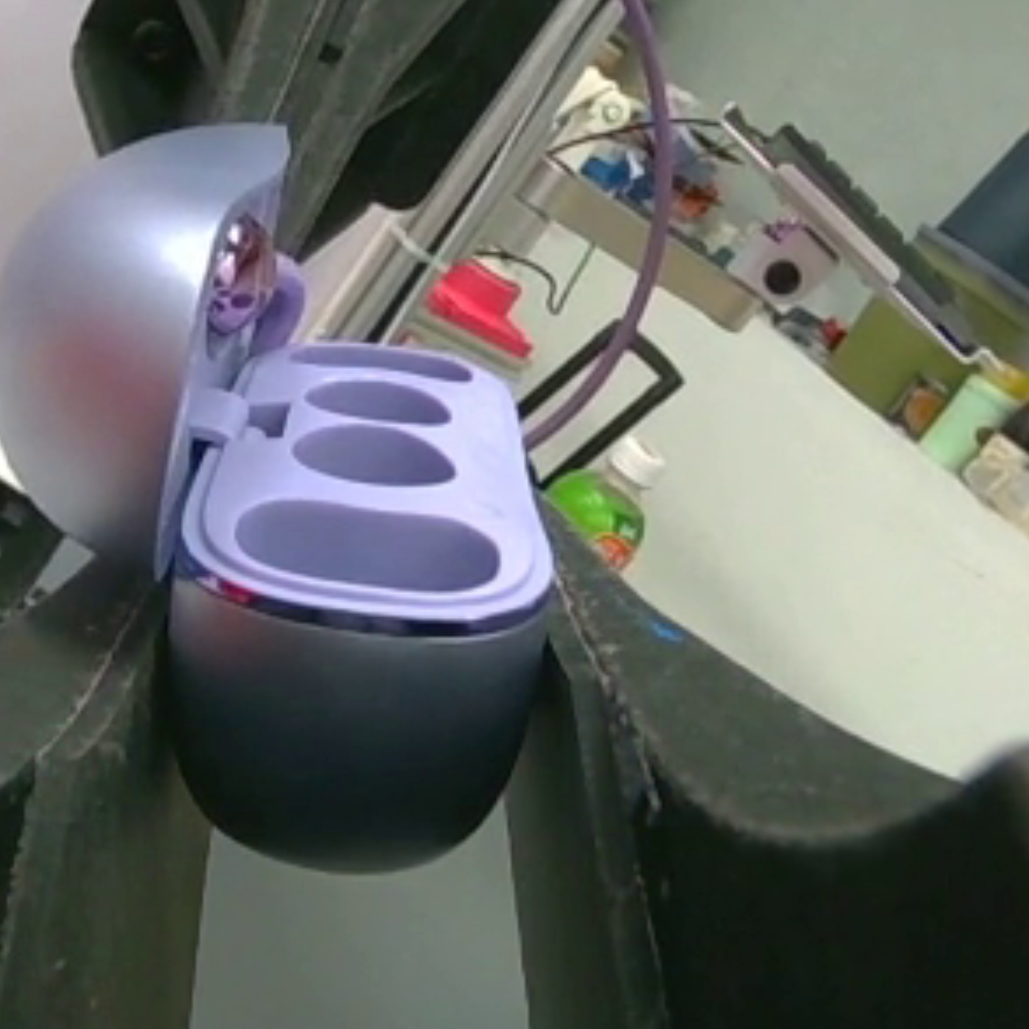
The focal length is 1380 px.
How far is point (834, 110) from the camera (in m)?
3.16
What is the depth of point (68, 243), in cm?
10.1
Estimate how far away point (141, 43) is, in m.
0.20
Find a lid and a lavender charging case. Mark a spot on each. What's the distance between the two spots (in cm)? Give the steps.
Lid: at (145, 285), depth ≈ 10.0 cm
Lavender charging case: at (334, 502), depth ≈ 9.9 cm
Difference in the image plane ≈ 2.1 cm
Depth difference = 10.0 - 9.9 = 0.1 cm
Distance = sqrt(difference in the image plane^2 + depth difference^2) = sqrt(2.1^2 + 0.1^2) = 2.1 cm
